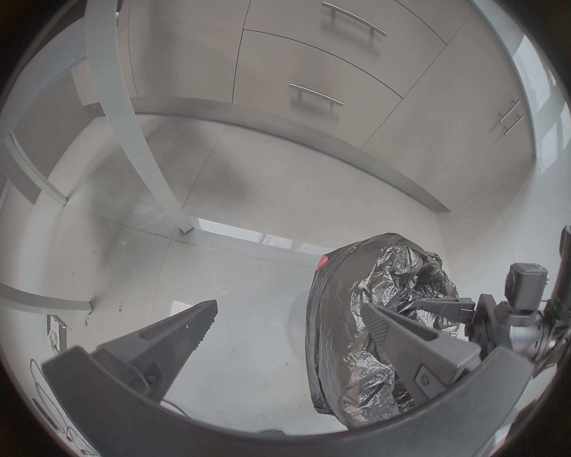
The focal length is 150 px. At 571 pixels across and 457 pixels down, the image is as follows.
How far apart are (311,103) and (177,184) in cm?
44.2

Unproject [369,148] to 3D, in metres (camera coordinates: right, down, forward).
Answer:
(0.301, -0.289, 0.473)

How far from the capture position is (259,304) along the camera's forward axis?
31.0 cm

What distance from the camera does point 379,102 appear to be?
31.8cm

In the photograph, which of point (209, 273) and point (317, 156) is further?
point (317, 156)

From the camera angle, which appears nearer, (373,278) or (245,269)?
(373,278)

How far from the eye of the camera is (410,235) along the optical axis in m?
0.58

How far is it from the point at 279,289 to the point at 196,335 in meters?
0.28

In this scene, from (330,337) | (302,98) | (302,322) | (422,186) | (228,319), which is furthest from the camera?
(422,186)

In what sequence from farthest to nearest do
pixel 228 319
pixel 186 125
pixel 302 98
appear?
pixel 186 125 → pixel 302 98 → pixel 228 319

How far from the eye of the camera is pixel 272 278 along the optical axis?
0.34 metres

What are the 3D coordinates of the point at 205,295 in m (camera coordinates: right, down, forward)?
(-0.167, 0.139, 0.284)

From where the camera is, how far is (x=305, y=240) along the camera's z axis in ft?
1.32

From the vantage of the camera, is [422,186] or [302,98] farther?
[422,186]

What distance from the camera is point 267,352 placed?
0.894 feet

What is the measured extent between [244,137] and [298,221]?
0.36 metres

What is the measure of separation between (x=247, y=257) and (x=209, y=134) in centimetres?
44.7

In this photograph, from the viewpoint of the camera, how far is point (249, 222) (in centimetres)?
37.6

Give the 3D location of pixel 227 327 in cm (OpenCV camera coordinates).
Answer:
(-11.9, 20.4, 27.2)

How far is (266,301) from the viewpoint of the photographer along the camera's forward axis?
1.040ft

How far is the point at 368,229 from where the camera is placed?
19.42 inches

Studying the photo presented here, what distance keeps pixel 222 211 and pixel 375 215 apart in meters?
0.53

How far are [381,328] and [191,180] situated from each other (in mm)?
474
